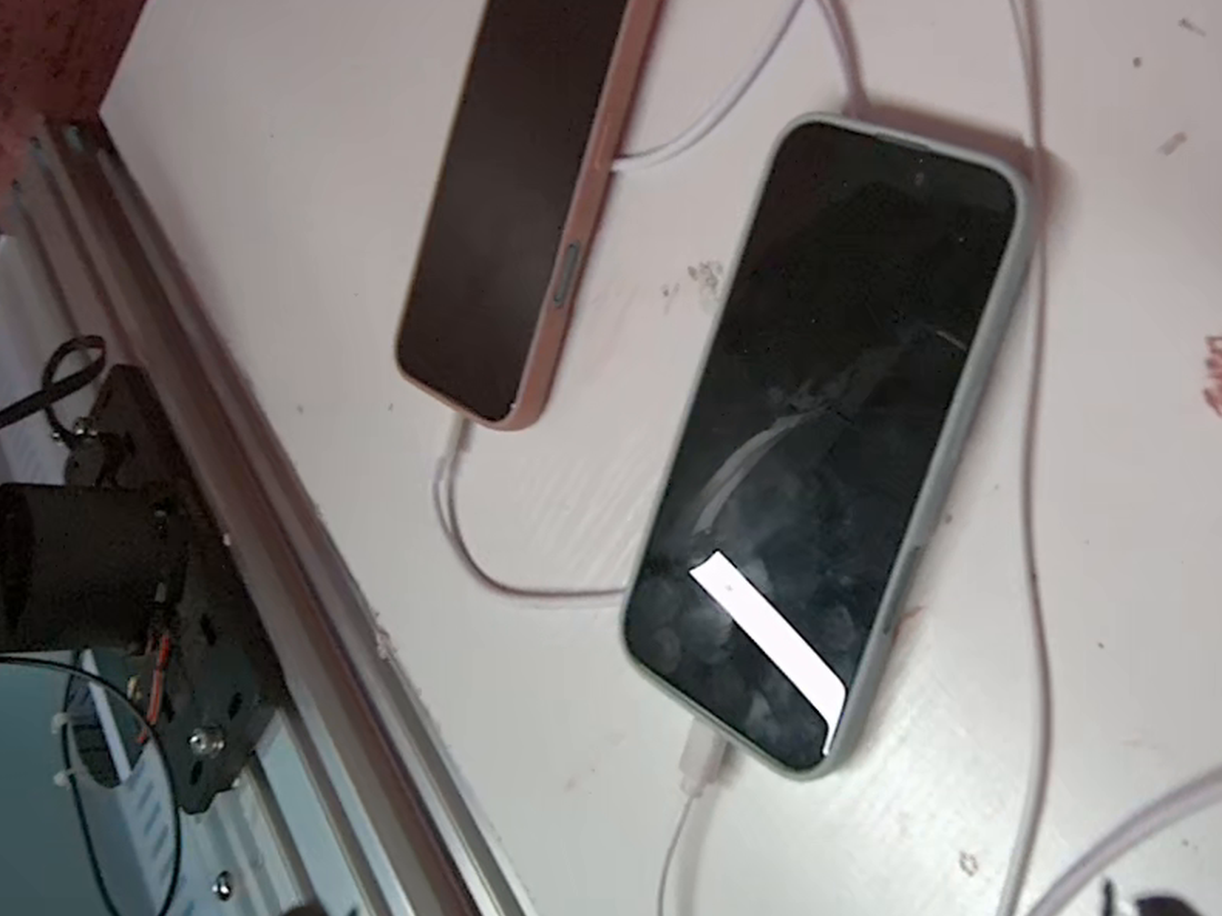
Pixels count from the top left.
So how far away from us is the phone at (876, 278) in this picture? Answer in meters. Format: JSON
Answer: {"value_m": 0.260}
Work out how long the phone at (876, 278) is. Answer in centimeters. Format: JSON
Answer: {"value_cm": 14.9}
